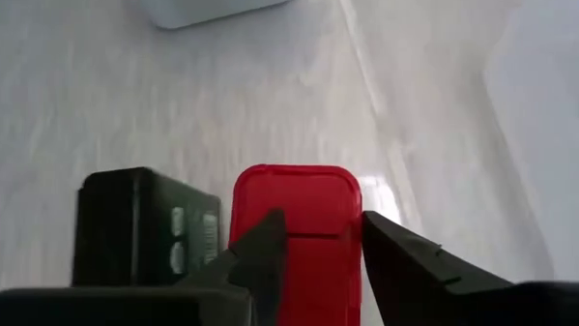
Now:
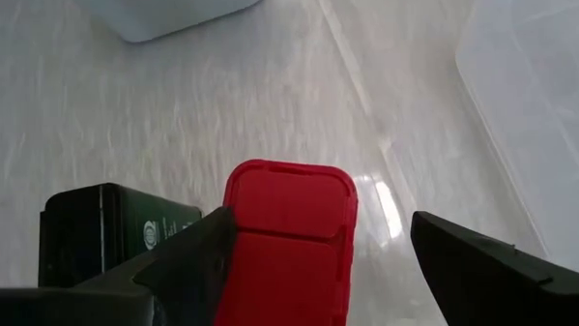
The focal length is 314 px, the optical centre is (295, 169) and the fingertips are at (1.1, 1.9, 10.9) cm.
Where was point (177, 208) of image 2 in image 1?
[201, 196]
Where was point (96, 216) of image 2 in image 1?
[130, 198]
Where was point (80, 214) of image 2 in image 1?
[113, 195]
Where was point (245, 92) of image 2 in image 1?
[269, 87]
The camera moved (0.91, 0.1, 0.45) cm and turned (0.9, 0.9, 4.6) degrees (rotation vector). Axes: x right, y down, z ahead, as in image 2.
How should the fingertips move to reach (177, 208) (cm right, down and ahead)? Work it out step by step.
Match in image 1: (201, 196)
Lens distortion: small
Without the rotation = (201, 196) rotated by (-0.9, -0.9, -4.6) degrees = (198, 209)
Parallax in x = 198 - 177 = 21 px
Pixels from centre = 198 - 295 = -97 px
Depth = (focal length * move right - pixels from centre * move ahead) / parallax = (314 * 0.91 - (-97) * 0.45) / 21 = (285.74 - (-43.65)) / 21 = 329.39 / 21 = 15.7 cm
Right of the camera = (x - centre x) * depth / focal length = (177 - 295) * 15.7 / 314 = -5.9 cm
Down from the camera = (y - centre y) * depth / focal length = (208 - 169) * 15.7 / 314 = 1.9 cm
From the fingertips = (right, down, depth) - fingertips = (-5.9, 1.9, 15.7) - (1.1, 1.9, 10.9) = (-7.0, 0.0, 4.8) cm
Between the fingers? no
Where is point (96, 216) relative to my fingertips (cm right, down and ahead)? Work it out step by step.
Match in image 1: (130, 198)
Lens distortion: small
Without the rotation = (130, 198) rotated by (-0.9, -0.9, -4.6) degrees = (126, 217)
Parallax in x = 126 - 96 = 30 px
Pixels from centre = 126 - 295 = -169 px
Depth = (focal length * move right - pixels from centre * move ahead) / parallax = (314 * 0.91 - (-169) * 0.45) / 30 = (285.74 - (-76.05)) / 30 = 361.79 / 30 = 12.1 cm
Right of the camera = (x - centre x) * depth / focal length = (96 - 295) * 12.1 / 314 = -7.7 cm
Down from the camera = (y - centre y) * depth / focal length = (216 - 169) * 12.1 / 314 = 1.8 cm
From the fingertips = (right, down, depth) - fingertips = (-7.7, 1.8, 12.1) - (1.1, 1.9, 10.9) = (-8.8, -0.1, 1.2) cm
Between the fingers? no
